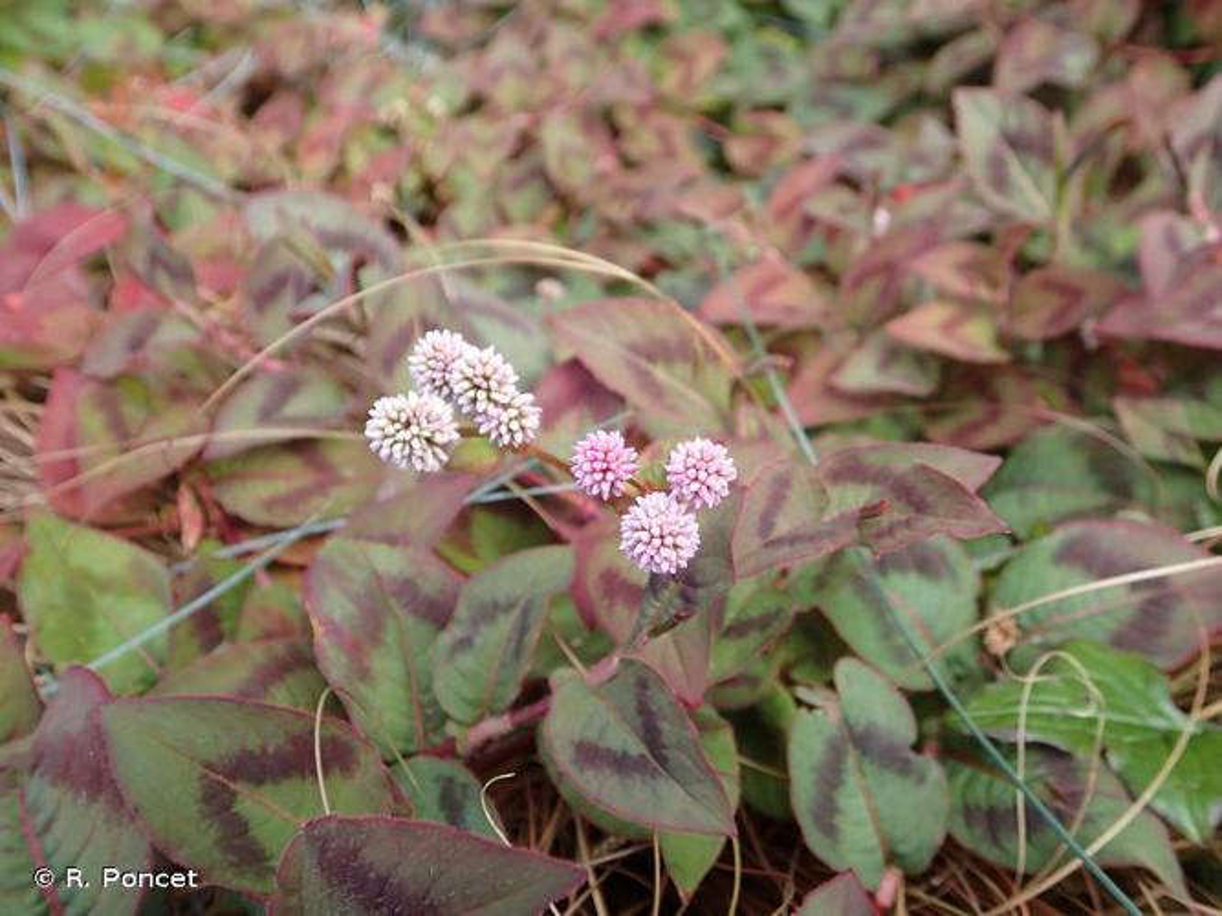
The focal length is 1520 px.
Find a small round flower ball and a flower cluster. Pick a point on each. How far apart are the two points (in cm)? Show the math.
Small round flower ball: pixel (411, 431), depth ~ 13.0 cm
Flower cluster: pixel (438, 398), depth ~ 13.2 cm
Difference across the image ~ 0.4 cm
Depth difference = 13.2 - 13.0 = 0.2 cm
Straight-line distance = sqrt(difference across the image**2 + depth difference**2) = sqrt(0.4**2 + 0.2**2) = 0.4 cm
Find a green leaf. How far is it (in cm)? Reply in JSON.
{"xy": [235, 781], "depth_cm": 14.0}
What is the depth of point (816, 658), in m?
0.173
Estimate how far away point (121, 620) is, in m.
0.173
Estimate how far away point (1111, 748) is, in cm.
16.3
